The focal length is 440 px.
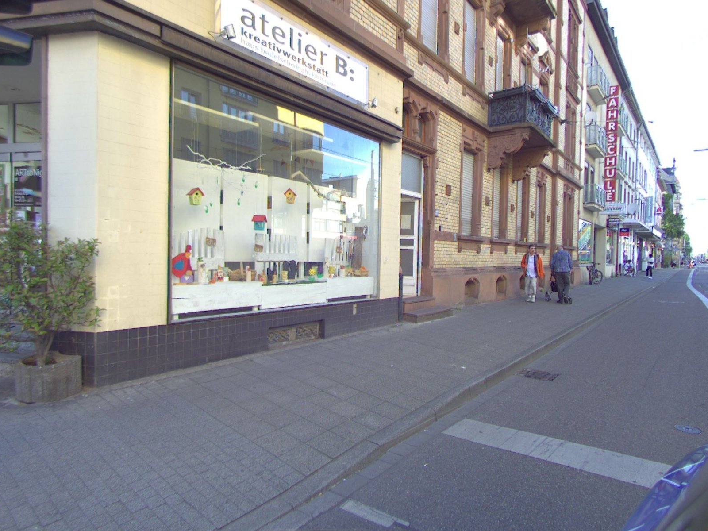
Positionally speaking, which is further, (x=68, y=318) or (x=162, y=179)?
(x=162, y=179)

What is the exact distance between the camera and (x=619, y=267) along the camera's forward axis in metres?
32.9

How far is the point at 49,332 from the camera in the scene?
377cm

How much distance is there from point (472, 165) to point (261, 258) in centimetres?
762

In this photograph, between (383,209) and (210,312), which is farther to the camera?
(383,209)

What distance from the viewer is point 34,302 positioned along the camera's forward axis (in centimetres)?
343

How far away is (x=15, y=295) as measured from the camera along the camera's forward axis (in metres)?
3.41

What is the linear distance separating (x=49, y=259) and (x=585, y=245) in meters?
24.8

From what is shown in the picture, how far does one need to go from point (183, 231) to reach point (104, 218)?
1.27 meters

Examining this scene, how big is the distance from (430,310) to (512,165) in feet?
23.7

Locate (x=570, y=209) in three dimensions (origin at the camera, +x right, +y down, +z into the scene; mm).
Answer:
(9419, -2367, 19907)

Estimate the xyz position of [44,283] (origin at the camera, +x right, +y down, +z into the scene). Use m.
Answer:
(-2.89, 0.16, 3.90)

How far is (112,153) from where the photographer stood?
403cm

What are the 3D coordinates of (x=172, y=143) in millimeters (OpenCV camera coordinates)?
(-1901, -1234, 4460)

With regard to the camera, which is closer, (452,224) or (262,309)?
(262,309)

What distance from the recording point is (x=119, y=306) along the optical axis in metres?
4.15

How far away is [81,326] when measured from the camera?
156 inches

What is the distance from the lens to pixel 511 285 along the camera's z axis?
13.8 metres

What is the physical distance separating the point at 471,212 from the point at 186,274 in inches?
343

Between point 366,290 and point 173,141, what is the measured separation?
4126 mm

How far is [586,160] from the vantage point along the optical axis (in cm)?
2297

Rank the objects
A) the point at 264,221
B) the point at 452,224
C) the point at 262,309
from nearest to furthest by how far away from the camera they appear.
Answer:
the point at 262,309, the point at 264,221, the point at 452,224

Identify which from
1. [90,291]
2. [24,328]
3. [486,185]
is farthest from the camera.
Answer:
[486,185]
